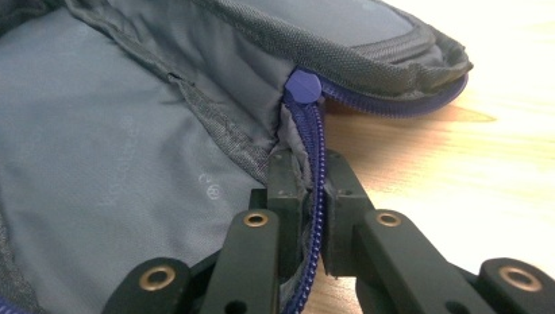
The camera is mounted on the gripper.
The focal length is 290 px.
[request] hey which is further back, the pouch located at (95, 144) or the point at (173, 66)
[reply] The point at (173, 66)
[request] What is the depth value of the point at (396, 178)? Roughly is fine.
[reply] 12 centimetres
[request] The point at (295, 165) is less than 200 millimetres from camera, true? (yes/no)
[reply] Yes
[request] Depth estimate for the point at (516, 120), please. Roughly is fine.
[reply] 13 centimetres
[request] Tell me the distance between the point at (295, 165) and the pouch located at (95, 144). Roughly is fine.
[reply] 8 centimetres
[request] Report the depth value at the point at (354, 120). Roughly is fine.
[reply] 14 centimetres
